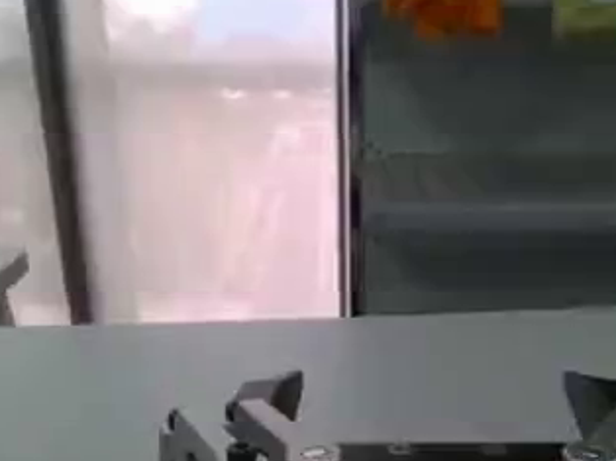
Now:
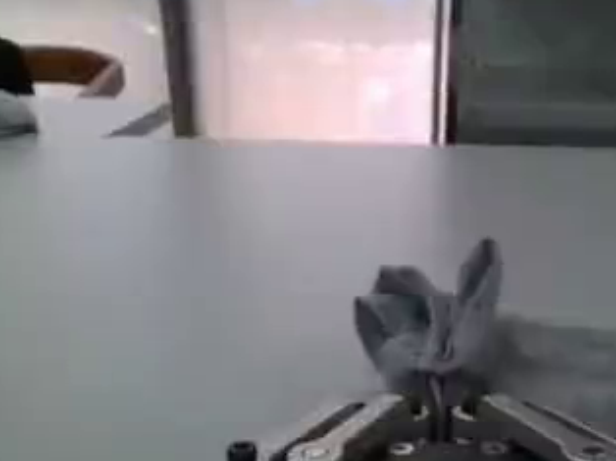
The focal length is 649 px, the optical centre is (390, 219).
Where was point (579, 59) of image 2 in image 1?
[486, 145]
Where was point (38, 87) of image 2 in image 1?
out of view
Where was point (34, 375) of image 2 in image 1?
out of view
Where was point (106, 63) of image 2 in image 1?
out of view
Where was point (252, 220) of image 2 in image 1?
out of view
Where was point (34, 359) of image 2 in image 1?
out of view
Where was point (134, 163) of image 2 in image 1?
out of view
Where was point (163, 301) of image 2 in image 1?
out of view
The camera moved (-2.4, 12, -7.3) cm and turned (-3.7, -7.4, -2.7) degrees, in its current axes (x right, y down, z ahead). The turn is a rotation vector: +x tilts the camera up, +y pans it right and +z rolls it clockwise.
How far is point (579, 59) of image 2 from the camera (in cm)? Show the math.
Match in image 1: (486, 145)
Lens distortion: small
Corrected for the turn = (486, 145) rotated by (3.7, 7.4, 2.7) degrees = (580, 106)
Shift in y = 106 - 59 = 47 px
Pixels from centre = 106 - 219 = -113 px
Depth = (focal length × move down - pixels from centre × move ahead) / shift = (649 × 12 - (-113) × (-7.3)) / 47 = (7788 - 824.9) / 47 = 6963.1 / 47 = 148.2 cm
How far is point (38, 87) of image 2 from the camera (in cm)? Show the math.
Match in image 1: out of view, so can't triangulate
Estimated depth ≈ 169.4 cm
